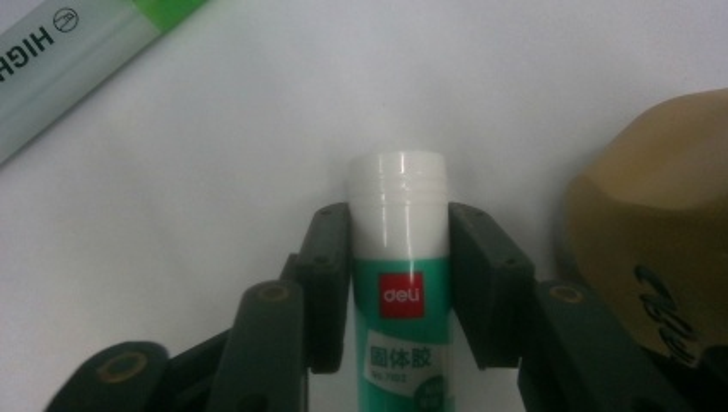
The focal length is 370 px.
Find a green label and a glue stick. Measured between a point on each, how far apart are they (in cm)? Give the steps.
Green label: at (400, 287), depth ≈ 8.6 cm
Glue stick: at (397, 184), depth ≈ 8.5 cm
Gap across the image ≈ 2.4 cm
Depth gap = 8.6 - 8.5 = 0.1 cm
Straight-line distance = sqrt(gap across the image^2 + depth gap^2) = sqrt(2.4^2 + 0.1^2) = 2.4 cm
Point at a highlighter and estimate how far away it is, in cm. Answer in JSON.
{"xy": [71, 42], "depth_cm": 10.7}
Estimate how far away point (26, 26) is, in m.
0.106
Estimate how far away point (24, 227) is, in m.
0.118
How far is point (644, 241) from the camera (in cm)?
7.4
